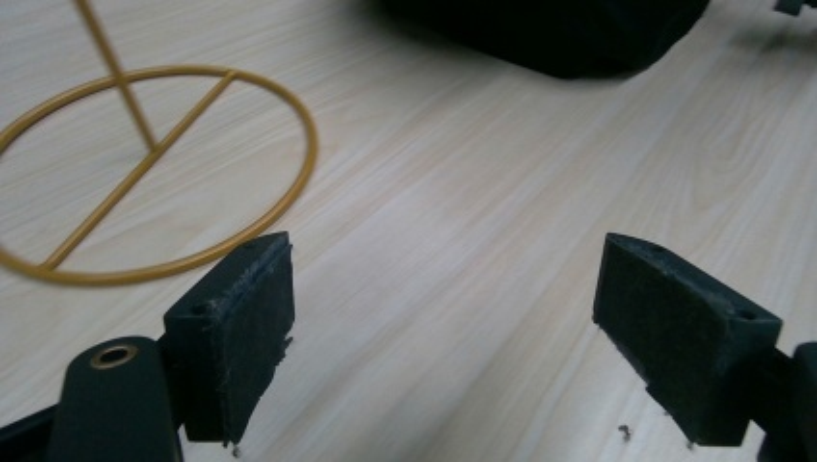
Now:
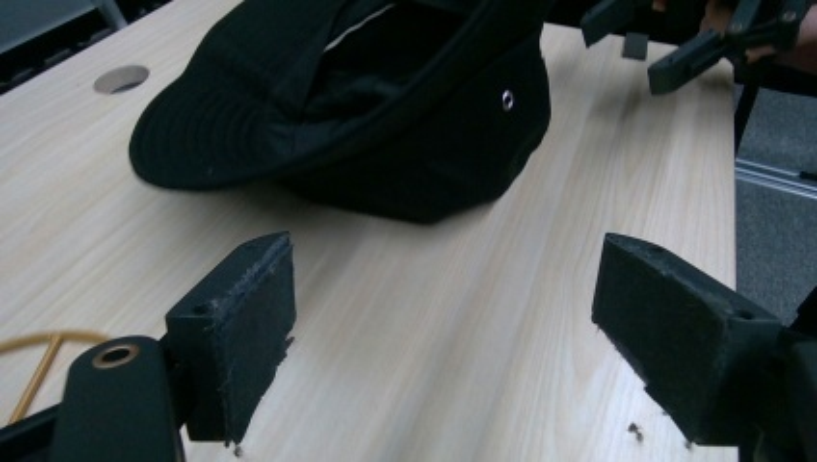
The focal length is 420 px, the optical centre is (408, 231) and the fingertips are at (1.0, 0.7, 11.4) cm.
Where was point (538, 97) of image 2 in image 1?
out of view
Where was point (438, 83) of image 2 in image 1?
out of view
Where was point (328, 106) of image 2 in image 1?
out of view
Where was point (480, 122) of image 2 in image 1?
out of view
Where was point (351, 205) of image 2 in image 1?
[491, 48]
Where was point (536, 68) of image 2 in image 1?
out of view
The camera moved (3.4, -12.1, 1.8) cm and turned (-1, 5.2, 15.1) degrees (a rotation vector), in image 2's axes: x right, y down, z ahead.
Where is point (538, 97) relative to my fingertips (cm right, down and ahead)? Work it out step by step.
Same point in image 1: out of view, so can't triangulate
Estimated depth ≈ 24.7 cm
Right of the camera = (x - centre x) * depth / focal length = (538 - 408) * 24.7 / 420 = 7.6 cm
Down from the camera = (y - centre y) * depth / focal length = (97 - 231) * 24.7 / 420 = -7.9 cm
From the fingertips = (right, down, depth) - fingertips = (7.6, -7.9, 24.7) - (1.0, 0.7, 11.4) = (6.6, -8.6, 13.3) cm
Would closing now pinch that exact spot? no
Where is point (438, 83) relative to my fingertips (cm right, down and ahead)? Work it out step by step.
Same point in image 1: out of view, so can't triangulate
Estimated depth ≈ 18.7 cm
Right of the camera = (x - centre x) * depth / focal length = (438 - 408) * 18.7 / 420 = 1.3 cm
Down from the camera = (y - centre y) * depth / focal length = (83 - 231) * 18.7 / 420 = -6.6 cm
From the fingertips = (right, down, depth) - fingertips = (1.3, -6.6, 18.7) - (1.0, 0.7, 11.4) = (0.3, -7.3, 7.3) cm
Would closing now pinch that exact spot? no
